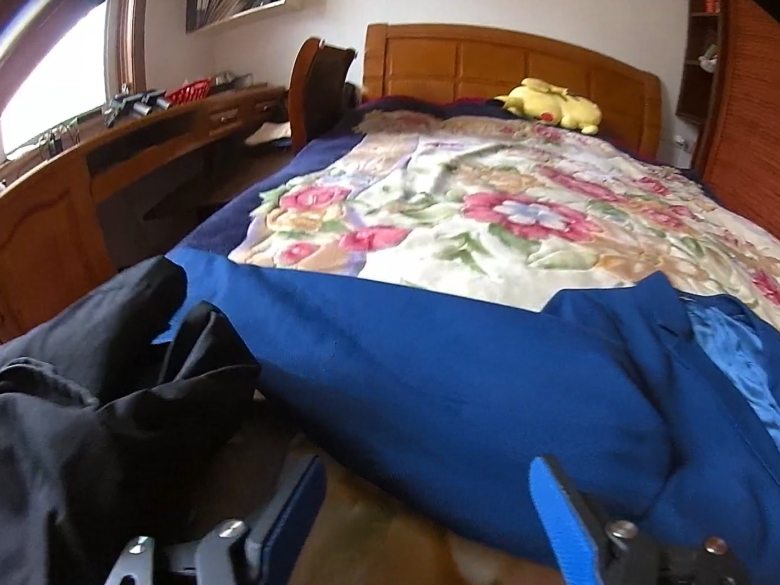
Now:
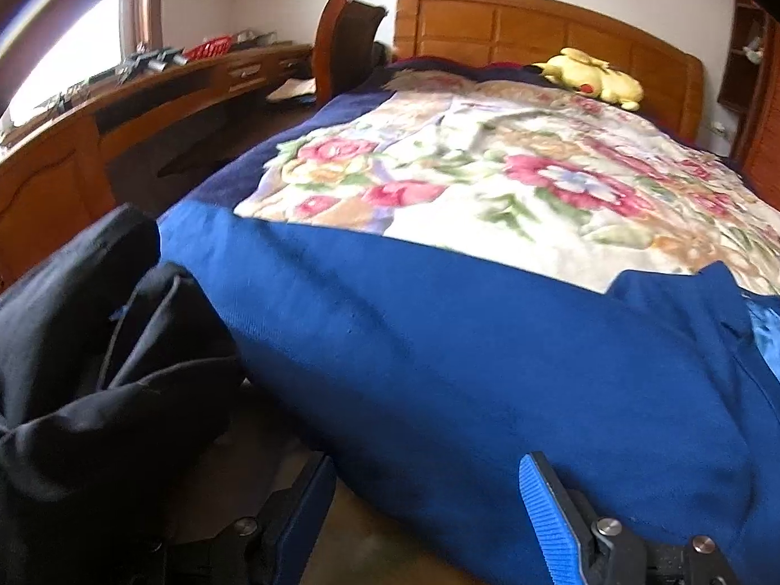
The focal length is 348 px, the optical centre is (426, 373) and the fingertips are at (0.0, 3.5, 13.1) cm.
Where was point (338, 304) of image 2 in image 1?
[323, 333]
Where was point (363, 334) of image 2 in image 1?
[344, 356]
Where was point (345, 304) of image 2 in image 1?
[329, 333]
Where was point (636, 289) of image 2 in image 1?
[568, 305]
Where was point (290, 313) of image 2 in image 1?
[286, 341]
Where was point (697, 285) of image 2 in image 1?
[633, 295]
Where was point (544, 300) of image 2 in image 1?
[489, 321]
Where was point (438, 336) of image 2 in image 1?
[400, 354]
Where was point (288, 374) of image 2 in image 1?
[289, 386]
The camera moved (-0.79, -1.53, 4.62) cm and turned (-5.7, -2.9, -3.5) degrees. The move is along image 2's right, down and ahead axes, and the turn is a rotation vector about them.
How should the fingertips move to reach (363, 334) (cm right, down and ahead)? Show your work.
Same point in image 1: (344, 356)
Lens distortion: small
With the camera's turn undone = (344, 356) rotated by (5.7, 2.9, 3.5) degrees = (364, 317)
Parallax in y = 317 − 334 = -17 px
Pixels from centre = 317 − 373 = -56 px
Depth = (focal length × move down − pixels from centre × move ahead) ÷ parallax = (348 × (-1.53) − (-56) × 4.62) ÷ (-17) = (-532.44 − (-258.72)) ÷ (-17) = -273.72 ÷ (-17) = 16.1 cm
Right of the camera = (x − centre x) × depth ÷ focal length = (363 − 426) × 16.1 ÷ 348 = -2.9 cm
Down from the camera = (y − centre y) × depth ÷ focal length = (334 − 373) × 16.1 ÷ 348 = -1.8 cm
From the fingertips = (right, down, depth) − fingertips = (-2.9, -1.8, 16.1) − (0.0, 3.5, 13.1) = (-2.9, -5.3, 3.0) cm
If I closed now, would that point be between the fingertips? no
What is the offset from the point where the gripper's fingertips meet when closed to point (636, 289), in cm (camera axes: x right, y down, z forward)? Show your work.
Same point in image 1: (568, 305)
Lens distortion: too large to triangulate
Depth ≈ 18.0 cm
Right of the camera ≈ 12.9 cm
Down from the camera ≈ -5.1 cm
From the fingertips = (right, down, depth) − fingertips = (12.9, -5.1, 18.0) − (0.0, 3.5, 13.1) = (12.9, -8.6, 4.9) cm
If I closed now, would that point be between the fingertips? no
